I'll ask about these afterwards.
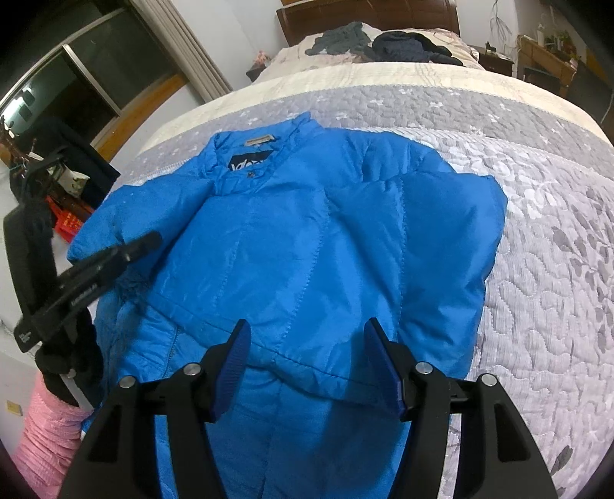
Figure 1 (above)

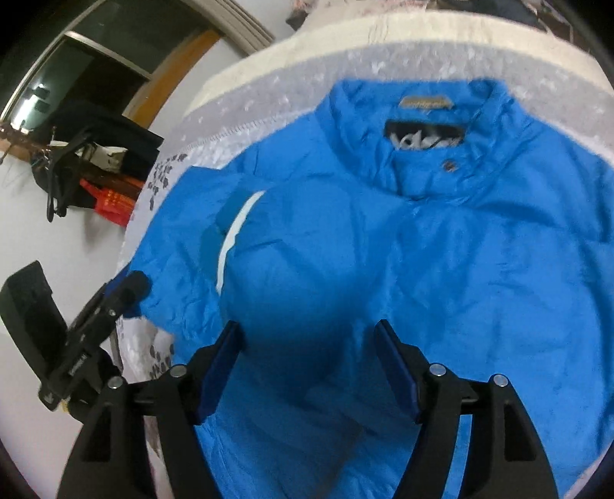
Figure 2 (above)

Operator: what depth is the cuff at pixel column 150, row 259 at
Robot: ~6.3 inches.
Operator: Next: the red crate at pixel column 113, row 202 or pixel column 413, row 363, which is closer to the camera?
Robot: Pixel column 413, row 363.
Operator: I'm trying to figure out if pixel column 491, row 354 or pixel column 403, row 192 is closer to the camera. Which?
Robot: Pixel column 491, row 354.
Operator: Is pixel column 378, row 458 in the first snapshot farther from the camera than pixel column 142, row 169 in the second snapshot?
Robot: No.
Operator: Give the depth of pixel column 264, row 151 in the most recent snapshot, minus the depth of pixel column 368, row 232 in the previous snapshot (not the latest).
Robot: 2.6 inches.
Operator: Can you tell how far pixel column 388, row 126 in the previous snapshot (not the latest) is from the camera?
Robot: ~9.5 inches.
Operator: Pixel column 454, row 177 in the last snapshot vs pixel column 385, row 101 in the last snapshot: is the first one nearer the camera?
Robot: Yes.
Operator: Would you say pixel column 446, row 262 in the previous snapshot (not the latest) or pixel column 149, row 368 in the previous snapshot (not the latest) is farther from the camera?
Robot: Pixel column 149, row 368 in the previous snapshot (not the latest).
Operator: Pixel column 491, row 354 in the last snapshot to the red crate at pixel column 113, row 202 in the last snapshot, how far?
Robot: ~50.4 inches.
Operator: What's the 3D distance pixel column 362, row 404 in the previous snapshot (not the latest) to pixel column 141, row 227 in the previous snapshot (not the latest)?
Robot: ~9.6 inches.
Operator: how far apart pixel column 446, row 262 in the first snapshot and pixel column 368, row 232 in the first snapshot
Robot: ~2.3 inches.
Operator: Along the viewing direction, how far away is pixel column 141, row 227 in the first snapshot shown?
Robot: ~7.6 inches.
